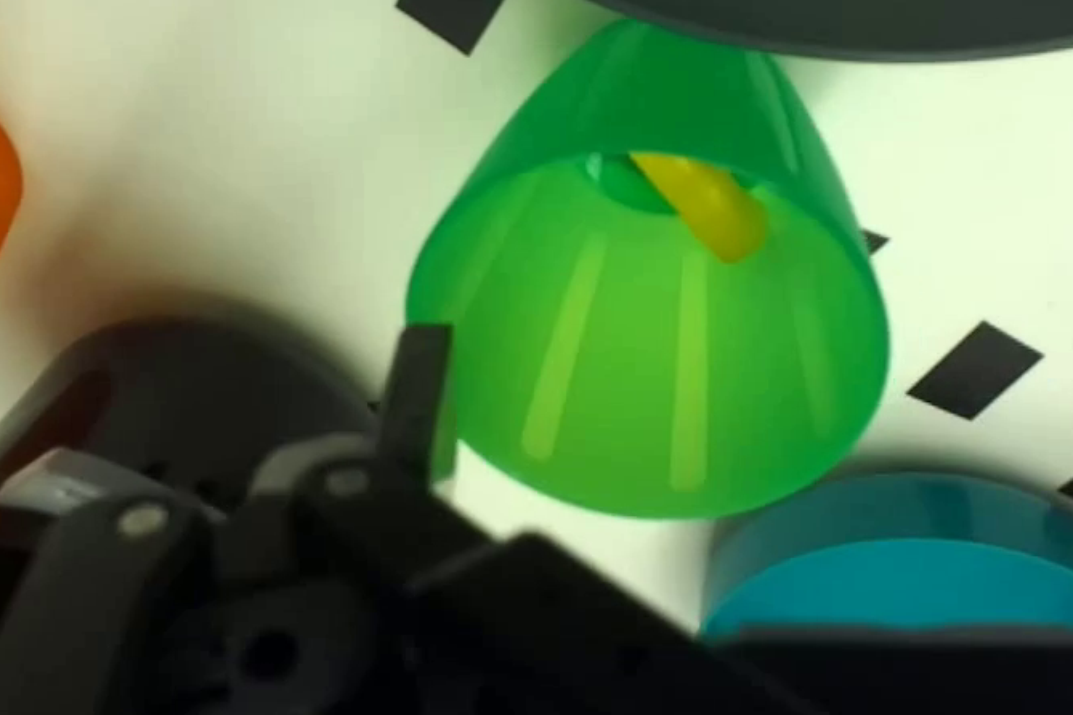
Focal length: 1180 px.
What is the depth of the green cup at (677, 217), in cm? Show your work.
Real span ≈ 8.9 cm
Edges: (601, 512), (722, 45)
Span in pixels = sqrt((722 - 601)^2 + (512 - 45)^2) = 482 px
Distance from the camera = focal length * real span / span in pixels = 1180 * 8.9 / 482 = 21.8 cm
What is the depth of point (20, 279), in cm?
31.5
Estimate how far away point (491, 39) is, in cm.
25.3
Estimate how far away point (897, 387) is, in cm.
28.7
